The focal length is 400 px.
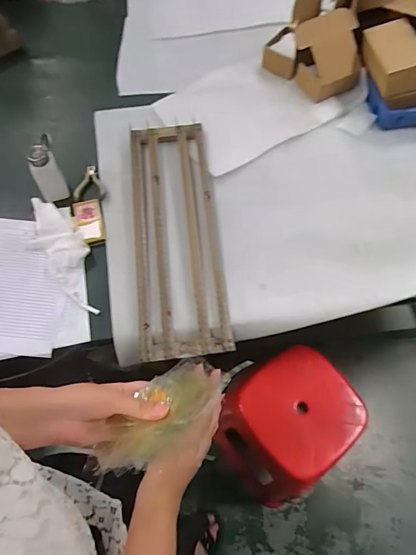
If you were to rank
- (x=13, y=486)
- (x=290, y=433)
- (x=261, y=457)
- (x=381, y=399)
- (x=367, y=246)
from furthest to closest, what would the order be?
1. (x=381, y=399)
2. (x=261, y=457)
3. (x=290, y=433)
4. (x=367, y=246)
5. (x=13, y=486)

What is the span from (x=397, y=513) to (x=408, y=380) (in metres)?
0.42

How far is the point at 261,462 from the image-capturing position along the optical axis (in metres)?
1.18

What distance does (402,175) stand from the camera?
2.874 ft

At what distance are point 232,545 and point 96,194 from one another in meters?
1.10

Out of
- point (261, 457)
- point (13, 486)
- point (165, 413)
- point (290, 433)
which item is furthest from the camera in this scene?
point (261, 457)

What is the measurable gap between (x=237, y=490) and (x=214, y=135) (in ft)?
3.44

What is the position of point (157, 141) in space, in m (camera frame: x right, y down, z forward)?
(-0.119, -0.324, 0.940)

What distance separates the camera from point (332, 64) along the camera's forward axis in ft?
3.43

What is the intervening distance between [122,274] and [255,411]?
1.572 feet

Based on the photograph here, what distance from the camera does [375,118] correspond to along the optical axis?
0.98 metres

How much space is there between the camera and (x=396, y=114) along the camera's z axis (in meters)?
0.93

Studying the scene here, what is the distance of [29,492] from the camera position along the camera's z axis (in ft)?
0.94

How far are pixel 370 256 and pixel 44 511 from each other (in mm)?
719

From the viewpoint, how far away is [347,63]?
1035 millimetres

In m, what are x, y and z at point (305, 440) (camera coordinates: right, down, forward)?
(0.230, 0.383, 0.931)

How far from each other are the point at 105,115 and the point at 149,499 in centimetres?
92.3

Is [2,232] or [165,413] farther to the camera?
[2,232]

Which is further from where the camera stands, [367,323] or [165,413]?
[367,323]

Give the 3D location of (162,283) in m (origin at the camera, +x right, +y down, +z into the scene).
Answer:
(-0.090, 0.012, 0.789)

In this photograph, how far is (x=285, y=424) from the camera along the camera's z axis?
37.65 inches

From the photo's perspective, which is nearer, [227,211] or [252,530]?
[227,211]

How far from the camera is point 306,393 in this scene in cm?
96.5
